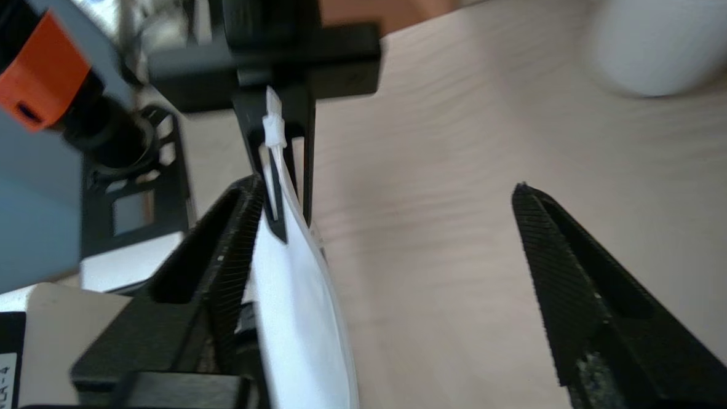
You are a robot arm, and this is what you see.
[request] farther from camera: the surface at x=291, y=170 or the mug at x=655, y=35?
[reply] The mug at x=655, y=35
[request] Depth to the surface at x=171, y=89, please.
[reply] About 19.0 cm
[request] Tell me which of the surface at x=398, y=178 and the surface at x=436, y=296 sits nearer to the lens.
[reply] The surface at x=436, y=296
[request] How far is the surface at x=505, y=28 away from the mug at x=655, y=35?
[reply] About 12.7 cm
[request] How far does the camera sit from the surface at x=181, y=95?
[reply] About 19.7 cm
